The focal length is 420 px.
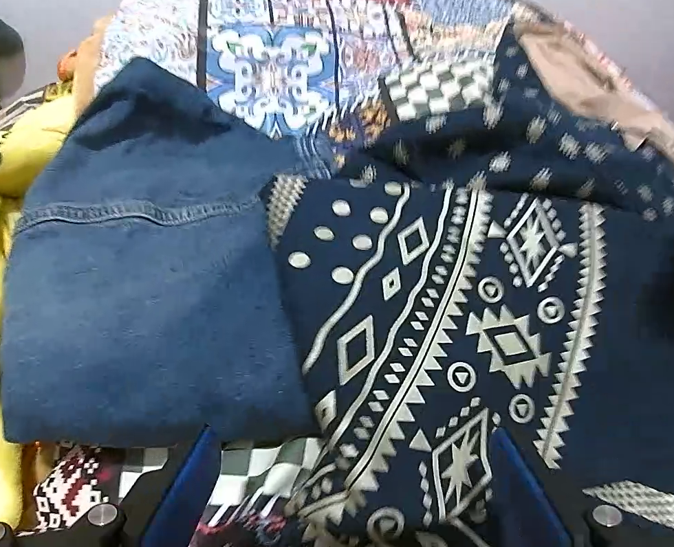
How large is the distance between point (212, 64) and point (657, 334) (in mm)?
396

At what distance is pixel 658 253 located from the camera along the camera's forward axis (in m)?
0.179

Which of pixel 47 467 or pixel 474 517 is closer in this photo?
pixel 474 517

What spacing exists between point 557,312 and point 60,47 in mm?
1512

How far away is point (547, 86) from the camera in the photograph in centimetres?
29.7

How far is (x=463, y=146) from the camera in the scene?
20.1cm

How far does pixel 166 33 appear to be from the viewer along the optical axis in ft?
1.088

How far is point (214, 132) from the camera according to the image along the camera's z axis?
1.038 feet

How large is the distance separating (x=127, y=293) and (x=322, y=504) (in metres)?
0.146

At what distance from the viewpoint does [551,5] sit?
3.510ft

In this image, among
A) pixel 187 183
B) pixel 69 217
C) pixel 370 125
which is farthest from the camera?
pixel 370 125

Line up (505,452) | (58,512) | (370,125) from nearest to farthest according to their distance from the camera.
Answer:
(505,452), (58,512), (370,125)

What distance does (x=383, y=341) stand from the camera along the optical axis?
15.1cm

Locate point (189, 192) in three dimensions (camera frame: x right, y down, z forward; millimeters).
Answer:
(-100, -57, 271)

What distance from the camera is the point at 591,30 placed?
1.127 meters

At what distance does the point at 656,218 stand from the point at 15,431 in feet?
1.236

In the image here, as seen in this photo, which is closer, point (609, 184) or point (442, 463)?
point (442, 463)

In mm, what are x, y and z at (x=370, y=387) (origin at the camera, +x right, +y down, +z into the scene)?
(11, 39, 142)

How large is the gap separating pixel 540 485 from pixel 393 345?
8.1 centimetres

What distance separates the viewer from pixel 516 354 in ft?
0.509

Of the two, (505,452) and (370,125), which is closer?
(505,452)

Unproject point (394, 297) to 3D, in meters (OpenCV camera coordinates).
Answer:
(0.022, 0.009, 0.161)

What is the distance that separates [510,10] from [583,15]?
3.618 feet
